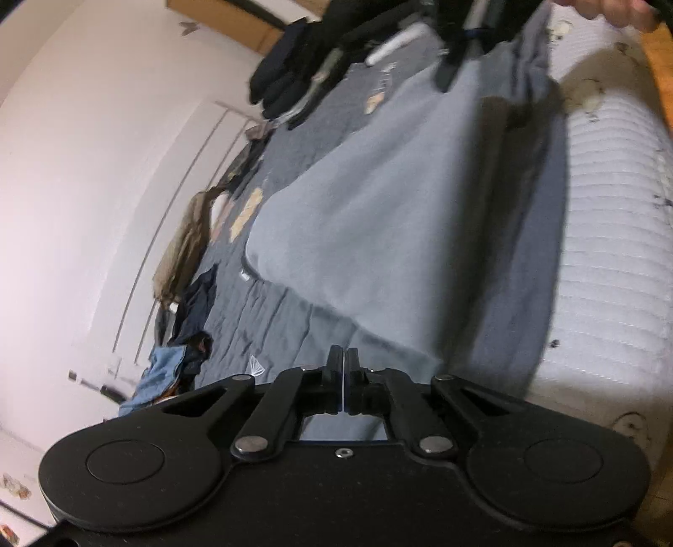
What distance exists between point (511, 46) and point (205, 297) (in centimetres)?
92.1

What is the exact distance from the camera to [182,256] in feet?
4.772

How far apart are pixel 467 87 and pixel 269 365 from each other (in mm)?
339

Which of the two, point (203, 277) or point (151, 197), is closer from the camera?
point (203, 277)

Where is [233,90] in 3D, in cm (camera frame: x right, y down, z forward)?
(-78.5, -131.5, 183.0)

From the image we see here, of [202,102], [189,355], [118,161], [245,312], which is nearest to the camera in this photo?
[245,312]

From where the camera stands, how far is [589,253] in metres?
0.139

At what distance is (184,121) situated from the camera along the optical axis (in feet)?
5.557

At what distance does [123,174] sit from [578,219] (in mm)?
2155

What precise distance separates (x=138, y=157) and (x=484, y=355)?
2.136 m

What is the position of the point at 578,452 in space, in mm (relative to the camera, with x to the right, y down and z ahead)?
(52, 39, 48)

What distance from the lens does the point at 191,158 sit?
1.718 meters

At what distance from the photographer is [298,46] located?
2.303 feet

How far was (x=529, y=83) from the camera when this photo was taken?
21.2cm

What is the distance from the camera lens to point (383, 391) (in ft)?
0.332

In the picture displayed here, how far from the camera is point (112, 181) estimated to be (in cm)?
150.7

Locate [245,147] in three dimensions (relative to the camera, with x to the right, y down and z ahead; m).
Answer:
(-0.622, -0.821, 1.790)

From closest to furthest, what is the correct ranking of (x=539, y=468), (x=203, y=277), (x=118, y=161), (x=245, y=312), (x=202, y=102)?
(x=539, y=468) → (x=245, y=312) → (x=203, y=277) → (x=118, y=161) → (x=202, y=102)

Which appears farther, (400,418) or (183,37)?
(183,37)

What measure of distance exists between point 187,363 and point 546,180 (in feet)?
2.445

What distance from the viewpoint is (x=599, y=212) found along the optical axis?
0.456ft

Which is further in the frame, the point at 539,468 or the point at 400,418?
the point at 400,418

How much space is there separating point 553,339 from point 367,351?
0.133 m
